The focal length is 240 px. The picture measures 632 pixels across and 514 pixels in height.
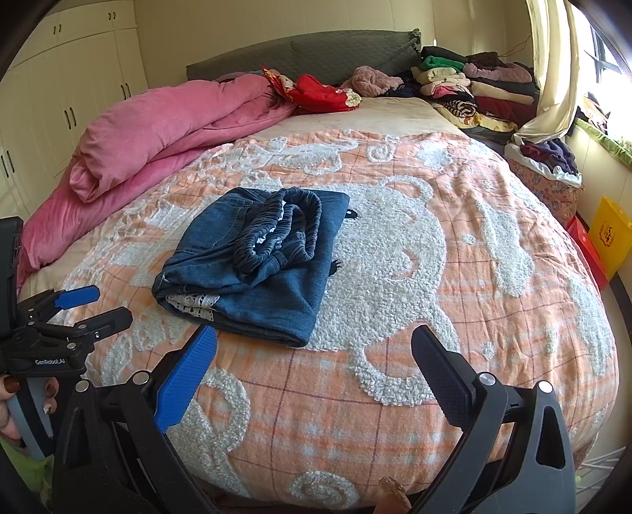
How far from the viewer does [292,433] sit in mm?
157

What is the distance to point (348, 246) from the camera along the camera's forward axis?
11.04 inches

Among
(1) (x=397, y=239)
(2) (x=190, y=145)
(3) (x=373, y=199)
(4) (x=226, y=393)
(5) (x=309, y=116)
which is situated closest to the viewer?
(4) (x=226, y=393)

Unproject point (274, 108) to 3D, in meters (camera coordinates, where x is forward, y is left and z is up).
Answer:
(1.008, 0.188, 0.739)

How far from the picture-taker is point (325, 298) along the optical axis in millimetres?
235

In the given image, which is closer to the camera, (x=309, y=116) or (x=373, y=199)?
(x=373, y=199)

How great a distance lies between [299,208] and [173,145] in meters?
0.593

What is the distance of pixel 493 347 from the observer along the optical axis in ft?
0.553

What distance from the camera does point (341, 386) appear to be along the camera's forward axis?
17.7 centimetres

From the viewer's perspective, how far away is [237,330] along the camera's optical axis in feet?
0.705

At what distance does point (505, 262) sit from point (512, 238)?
55mm

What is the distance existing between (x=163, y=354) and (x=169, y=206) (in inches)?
13.27

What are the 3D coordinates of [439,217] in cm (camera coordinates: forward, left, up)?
(30.3, -17.6, 6.0)

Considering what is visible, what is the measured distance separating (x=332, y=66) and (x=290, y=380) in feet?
6.889

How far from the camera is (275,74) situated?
1.049 meters

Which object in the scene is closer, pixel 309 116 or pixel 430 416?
pixel 430 416

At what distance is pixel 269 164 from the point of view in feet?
1.721
